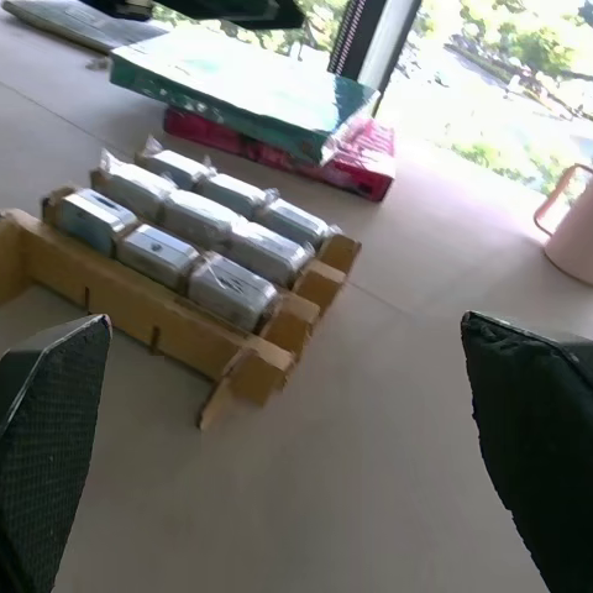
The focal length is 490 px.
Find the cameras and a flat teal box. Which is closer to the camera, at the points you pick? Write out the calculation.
Cameras: at (201, 224), depth ≈ 29.1 cm
Flat teal box: at (243, 82), depth ≈ 48.4 cm
Compare the depths: 29.1 < 48.4
Closer: cameras
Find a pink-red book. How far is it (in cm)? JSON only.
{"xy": [372, 163], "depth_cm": 47.1}
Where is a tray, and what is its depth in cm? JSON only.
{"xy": [126, 302], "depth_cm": 26.2}
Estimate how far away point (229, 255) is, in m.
0.290
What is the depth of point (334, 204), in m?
0.460
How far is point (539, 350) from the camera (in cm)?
7.3
